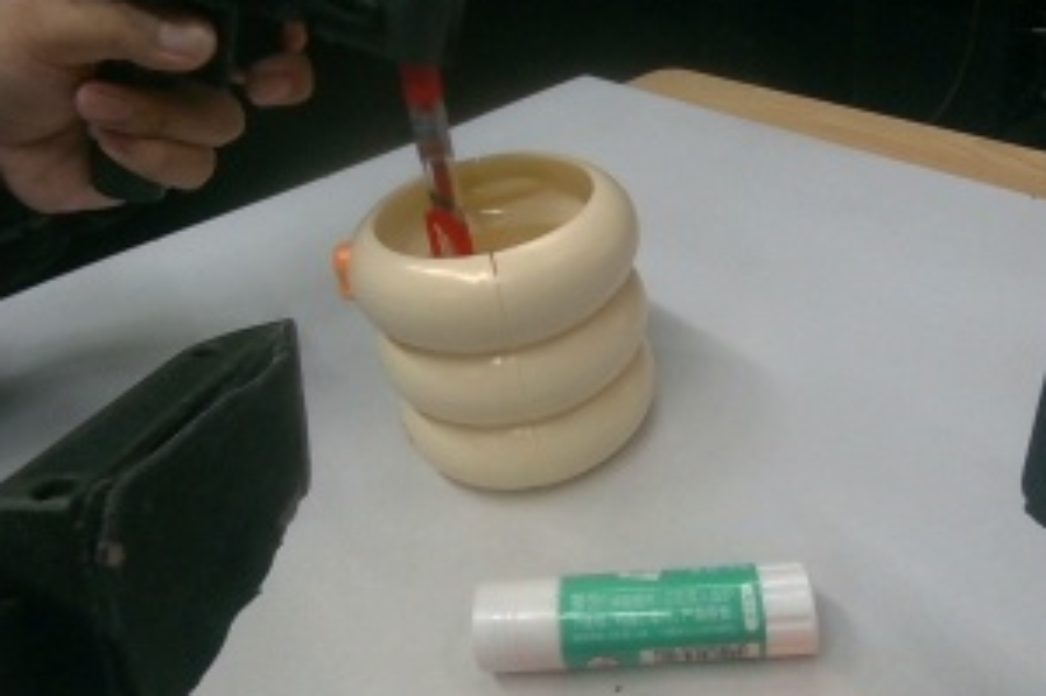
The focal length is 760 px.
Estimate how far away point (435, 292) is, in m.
0.23
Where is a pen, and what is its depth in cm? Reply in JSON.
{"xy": [449, 232], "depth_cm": 27.1}
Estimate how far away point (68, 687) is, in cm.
5.9
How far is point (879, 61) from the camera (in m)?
1.51
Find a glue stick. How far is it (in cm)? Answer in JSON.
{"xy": [729, 613], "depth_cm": 20.7}
